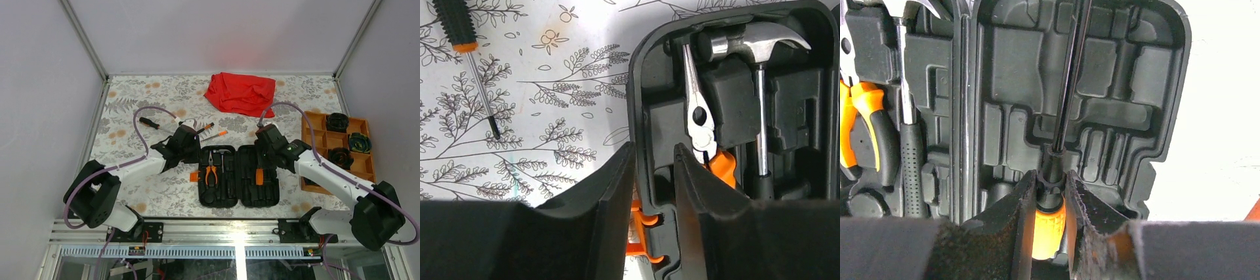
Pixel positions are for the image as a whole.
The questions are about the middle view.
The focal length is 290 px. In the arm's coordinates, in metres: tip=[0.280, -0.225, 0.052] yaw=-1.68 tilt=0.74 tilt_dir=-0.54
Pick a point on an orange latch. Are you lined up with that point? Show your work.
Orange latch: at (640, 232)
Spot straight below the gripper: (645, 141)
Error right in the picture ≈ -0.001 m
Error up in the picture ≈ -0.063 m
Picture right, in the arm's axes = (cos(yaw), sin(yaw)) = (cos(-1.68), sin(-1.68)) = (-0.109, -0.994)
Picture up, in the arm's axes = (-sin(yaw), cos(yaw)) = (0.994, -0.109)
Move = error right × picture right + error up × picture up = -0.001 × (-0.109, -0.994) + (-0.063) × (0.994, -0.109) = (-0.063, 0.008) m
Target = tip + move = (0.280, -0.225) + (-0.063, 0.008) = (0.217, -0.217) m
Length of the move = √((-0.063)² + 0.008²) = 0.064 m
Lined up (within 0.02 m)? 0.064 ≥ 0.02, so no
